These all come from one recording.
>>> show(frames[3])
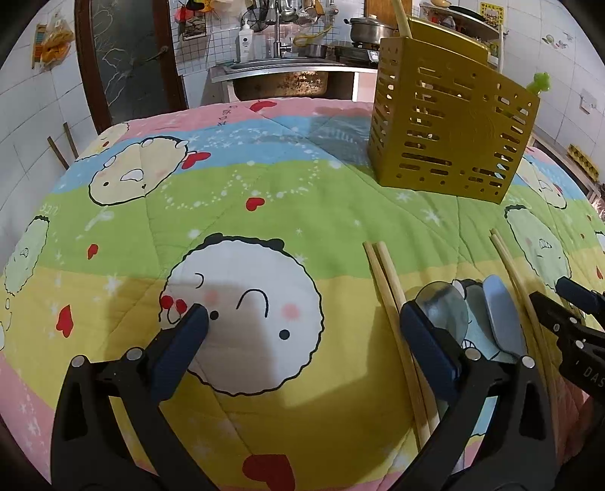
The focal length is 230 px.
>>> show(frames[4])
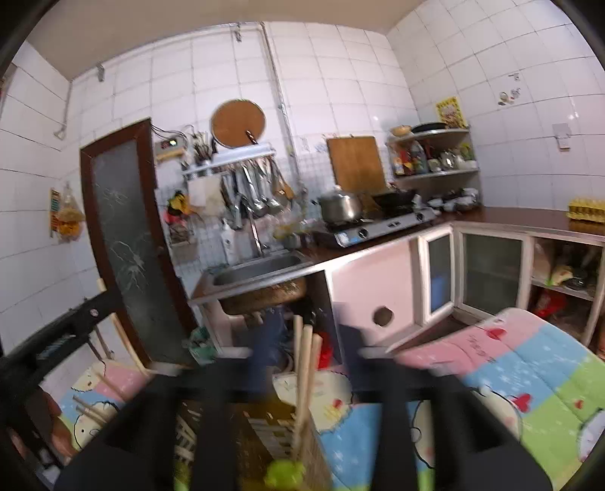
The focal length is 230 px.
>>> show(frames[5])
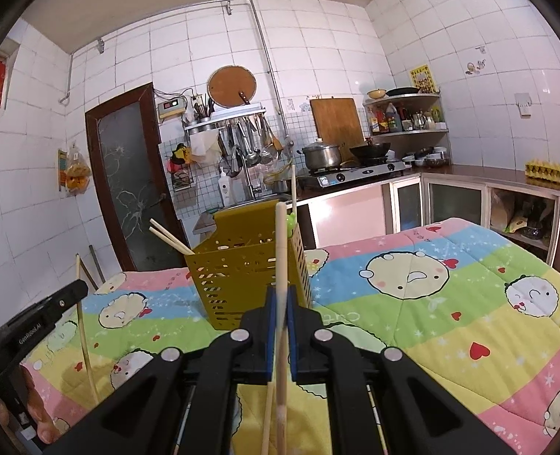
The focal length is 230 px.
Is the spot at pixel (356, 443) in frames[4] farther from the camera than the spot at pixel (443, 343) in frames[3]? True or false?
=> True
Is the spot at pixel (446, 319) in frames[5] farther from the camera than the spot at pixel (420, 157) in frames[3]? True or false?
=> True
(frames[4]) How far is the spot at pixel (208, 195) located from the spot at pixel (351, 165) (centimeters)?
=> Around 101.5 centimetres
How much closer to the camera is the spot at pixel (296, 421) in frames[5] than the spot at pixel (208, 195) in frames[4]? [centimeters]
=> 108.3 centimetres
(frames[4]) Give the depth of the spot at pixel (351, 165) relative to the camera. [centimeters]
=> Around 161.4 centimetres
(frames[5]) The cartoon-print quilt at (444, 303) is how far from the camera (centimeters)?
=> Around 23.0 centimetres
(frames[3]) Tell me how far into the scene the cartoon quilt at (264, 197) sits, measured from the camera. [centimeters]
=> Around 17.5 centimetres
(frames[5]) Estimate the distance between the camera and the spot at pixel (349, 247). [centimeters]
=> Around 46.4 centimetres
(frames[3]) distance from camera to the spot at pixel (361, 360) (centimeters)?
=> Around 10.1 centimetres
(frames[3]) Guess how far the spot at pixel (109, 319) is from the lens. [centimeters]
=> Around 10.3 centimetres
